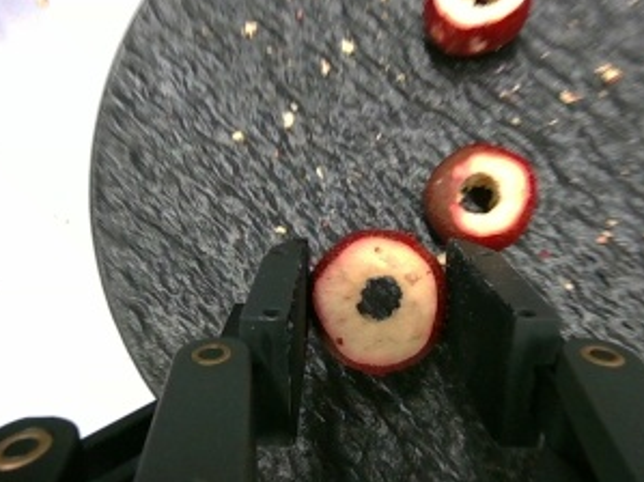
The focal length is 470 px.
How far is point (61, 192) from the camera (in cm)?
17.1
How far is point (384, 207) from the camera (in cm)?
14.0
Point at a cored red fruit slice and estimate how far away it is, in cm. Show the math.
Position in the image: (378, 302)
Endpoints: (378, 231), (378, 373)
Apparent size = 373 - 231 = 142 px
True size: about 2.9 cm
Distance from the camera = focal length * true size / apparent size = 470 * 2.9 / 142 = 9.6 cm
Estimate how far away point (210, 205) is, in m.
0.146
